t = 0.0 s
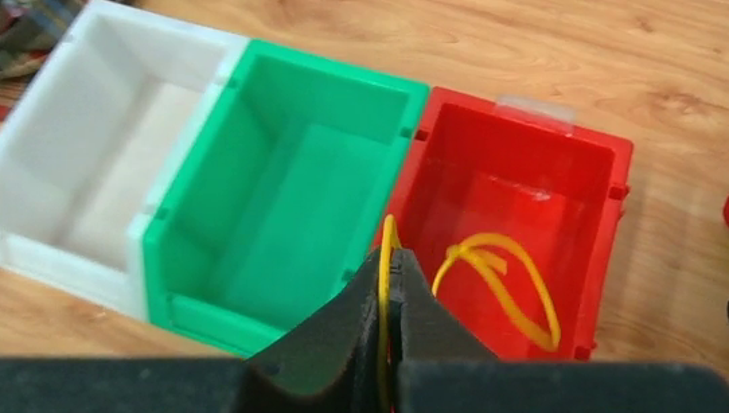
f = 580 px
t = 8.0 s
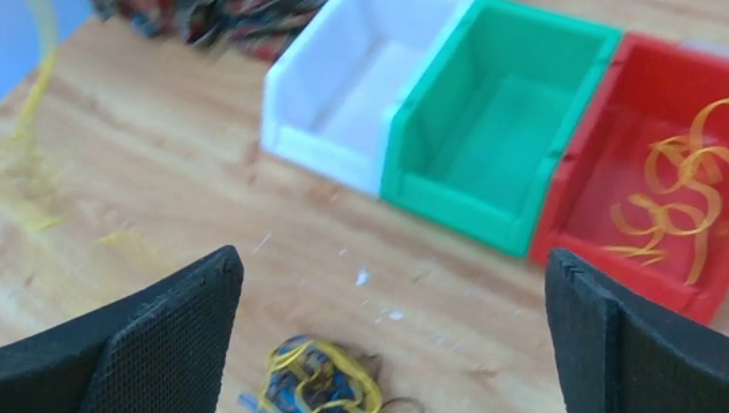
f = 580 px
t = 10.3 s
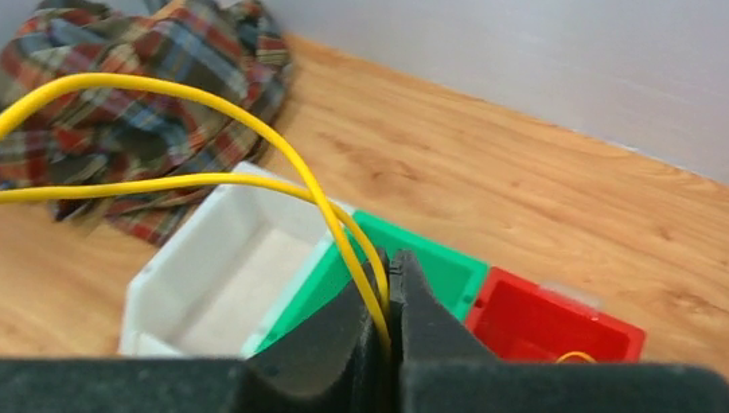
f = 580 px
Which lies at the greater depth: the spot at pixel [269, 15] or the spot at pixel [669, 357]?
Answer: The spot at pixel [269, 15].
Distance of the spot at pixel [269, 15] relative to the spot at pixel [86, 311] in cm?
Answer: Around 39.6 centimeters.
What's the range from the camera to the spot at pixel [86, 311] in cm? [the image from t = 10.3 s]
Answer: Around 54.6 centimeters.
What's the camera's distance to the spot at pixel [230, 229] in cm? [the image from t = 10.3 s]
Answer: Around 53.5 centimeters.
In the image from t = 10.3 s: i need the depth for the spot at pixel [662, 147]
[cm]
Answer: Around 56.0 centimeters.
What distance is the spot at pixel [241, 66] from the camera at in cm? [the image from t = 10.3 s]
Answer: Around 62.0 centimeters.
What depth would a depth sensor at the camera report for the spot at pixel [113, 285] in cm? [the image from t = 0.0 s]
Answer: Around 36.0 centimeters.
